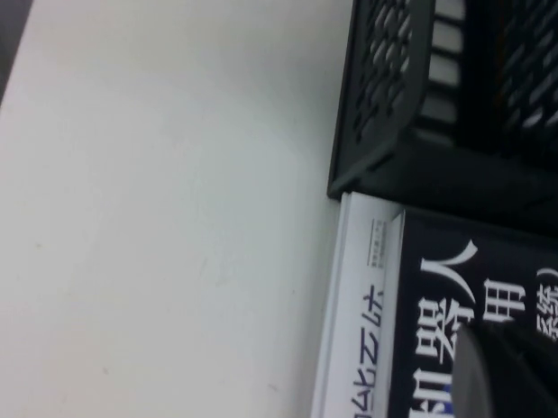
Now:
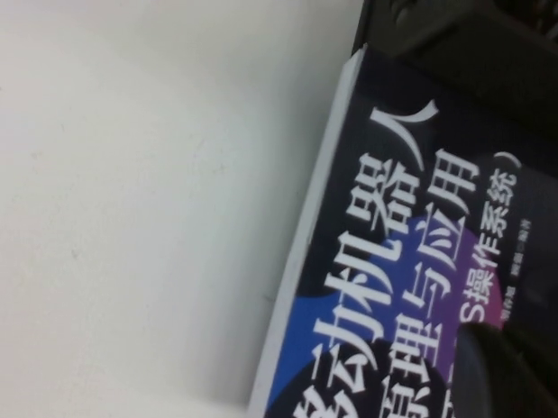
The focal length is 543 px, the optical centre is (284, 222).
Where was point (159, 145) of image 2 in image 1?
[168, 266]
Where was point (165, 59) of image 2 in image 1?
[168, 192]
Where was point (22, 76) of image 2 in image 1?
[53, 227]
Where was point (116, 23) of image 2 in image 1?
[126, 171]
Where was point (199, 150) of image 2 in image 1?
[203, 265]
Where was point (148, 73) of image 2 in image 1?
[155, 207]
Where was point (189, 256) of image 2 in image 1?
[202, 359]
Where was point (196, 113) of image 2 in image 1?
[198, 233]
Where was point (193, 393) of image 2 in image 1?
out of view
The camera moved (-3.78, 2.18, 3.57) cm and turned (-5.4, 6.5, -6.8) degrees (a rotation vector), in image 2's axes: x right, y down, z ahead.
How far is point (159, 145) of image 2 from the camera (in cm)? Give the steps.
In image 1: (168, 266)
Lens distortion: small
Without the rotation = (168, 266) rotated by (5.4, -6.5, 6.8) degrees = (101, 197)
Disparity in x = 101 - 159 = -58 px
Pixels from centre = 101 - 284 = -183 px
Depth = (focal length * move right - pixels from centre * move ahead) / disparity = (543 * (-3.78) - (-183) * 3.57) / (-58) = (-2052.54 - (-653.31)) / (-58) = -1399.23 / (-58) = 24.1 cm
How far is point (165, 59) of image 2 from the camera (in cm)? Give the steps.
In image 1: (168, 192)
Lens distortion: small
Without the rotation = (168, 192) rotated by (5.4, -6.5, 6.8) degrees = (108, 121)
Disparity in y = 121 - 59 = 62 px
Pixels from centre = 121 - 222 = -101 px
Depth = (focal length * move down - pixels from centre * move ahead) / disparity = (543 * 2.18 - (-101) * 3.57) / 62 = (1183.74 - (-360.57)) / 62 = 1544.31 / 62 = 24.9 cm
